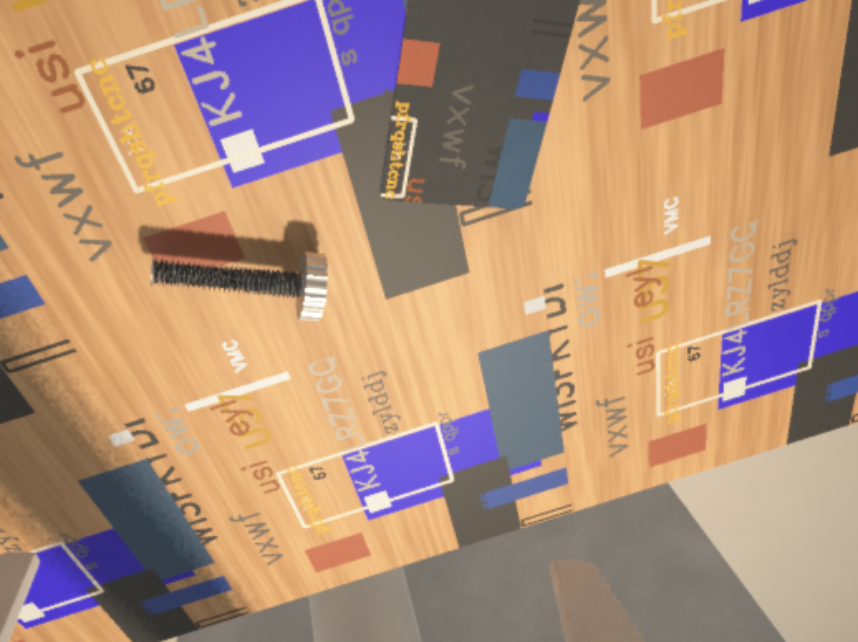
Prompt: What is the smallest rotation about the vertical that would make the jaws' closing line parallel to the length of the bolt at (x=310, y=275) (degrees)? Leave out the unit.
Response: 10

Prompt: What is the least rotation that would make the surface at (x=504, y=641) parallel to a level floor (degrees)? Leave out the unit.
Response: 90

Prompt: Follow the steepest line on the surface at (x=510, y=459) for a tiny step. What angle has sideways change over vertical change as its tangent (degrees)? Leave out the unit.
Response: 90

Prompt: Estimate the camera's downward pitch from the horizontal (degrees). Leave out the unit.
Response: 55

